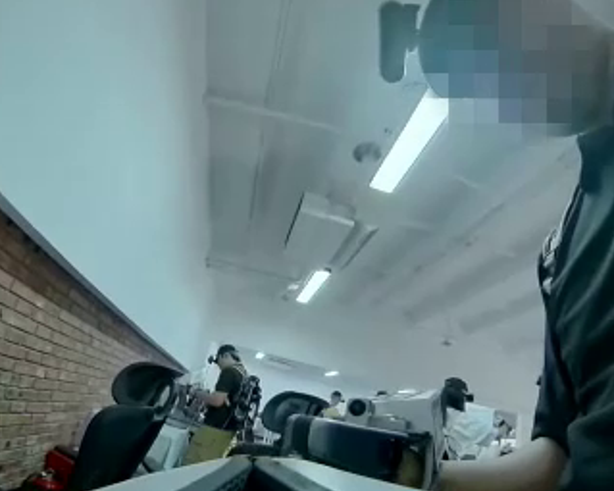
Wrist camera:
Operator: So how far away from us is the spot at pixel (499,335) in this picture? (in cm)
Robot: Somewhere near 510.8 centimetres.
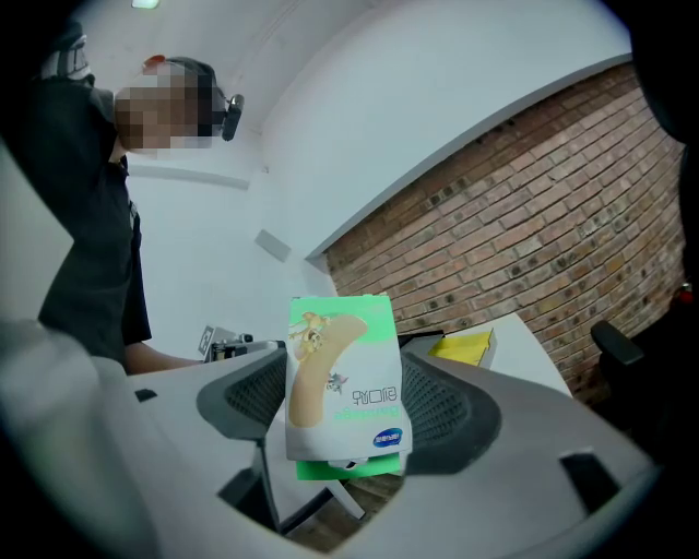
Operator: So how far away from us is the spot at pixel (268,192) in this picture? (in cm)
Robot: Somewhere near 105.1 centimetres.
